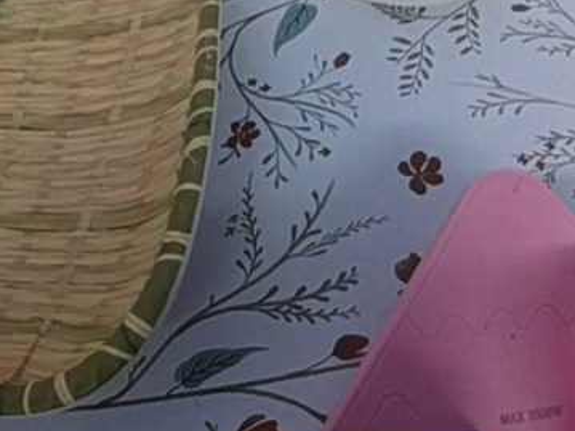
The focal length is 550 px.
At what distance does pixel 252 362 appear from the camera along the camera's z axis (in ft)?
0.57

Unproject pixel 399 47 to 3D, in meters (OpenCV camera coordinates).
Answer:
(0.046, -0.071, 0.220)

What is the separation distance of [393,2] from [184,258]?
0.489 ft

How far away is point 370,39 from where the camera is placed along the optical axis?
0.22 meters

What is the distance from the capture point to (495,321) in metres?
0.12

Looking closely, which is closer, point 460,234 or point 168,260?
point 460,234

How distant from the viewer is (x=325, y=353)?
0.558 feet

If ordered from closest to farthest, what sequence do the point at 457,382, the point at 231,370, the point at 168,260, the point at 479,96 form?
the point at 457,382, the point at 168,260, the point at 231,370, the point at 479,96

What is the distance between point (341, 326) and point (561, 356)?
0.240 ft

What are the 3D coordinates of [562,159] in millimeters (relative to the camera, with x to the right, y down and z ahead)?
(102, -22, 185)

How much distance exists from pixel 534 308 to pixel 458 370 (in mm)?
24

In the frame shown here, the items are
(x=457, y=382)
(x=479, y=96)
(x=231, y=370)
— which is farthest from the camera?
(x=479, y=96)

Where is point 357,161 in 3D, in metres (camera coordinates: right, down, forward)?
(0.026, -0.020, 0.199)

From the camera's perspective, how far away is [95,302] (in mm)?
170

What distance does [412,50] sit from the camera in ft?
0.71

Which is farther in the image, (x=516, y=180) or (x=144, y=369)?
(x=144, y=369)

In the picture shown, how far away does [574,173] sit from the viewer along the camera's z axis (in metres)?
0.18

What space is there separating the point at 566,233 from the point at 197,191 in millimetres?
103

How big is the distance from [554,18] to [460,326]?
0.17 metres

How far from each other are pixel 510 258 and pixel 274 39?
5.94 inches

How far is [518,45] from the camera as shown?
212 millimetres

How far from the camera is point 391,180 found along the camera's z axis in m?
0.19

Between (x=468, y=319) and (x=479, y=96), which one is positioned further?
(x=479, y=96)
